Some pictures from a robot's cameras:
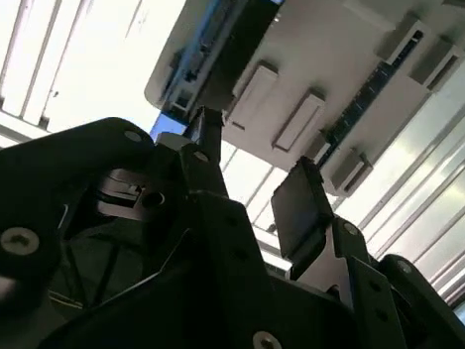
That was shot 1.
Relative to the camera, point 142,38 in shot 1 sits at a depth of 31.3 cm.
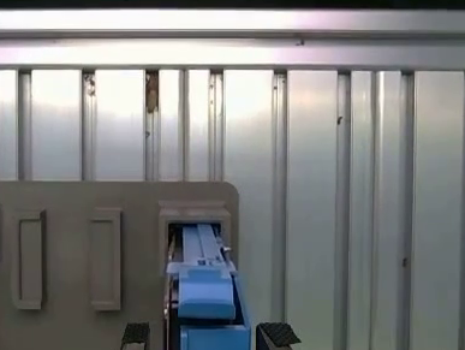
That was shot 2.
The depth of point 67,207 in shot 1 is 8.8 cm.
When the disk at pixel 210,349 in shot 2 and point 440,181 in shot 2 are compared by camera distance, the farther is point 440,181 in shot 2.
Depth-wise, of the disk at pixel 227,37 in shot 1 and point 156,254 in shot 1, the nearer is point 156,254 in shot 1.
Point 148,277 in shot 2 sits 28.8 cm from the camera.
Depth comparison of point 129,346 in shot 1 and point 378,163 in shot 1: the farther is point 378,163 in shot 1.
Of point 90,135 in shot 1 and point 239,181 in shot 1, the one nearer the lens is point 90,135 in shot 1.
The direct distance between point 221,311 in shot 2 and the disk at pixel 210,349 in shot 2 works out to 1.2 cm.
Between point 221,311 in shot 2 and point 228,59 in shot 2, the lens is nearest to point 221,311 in shot 2.
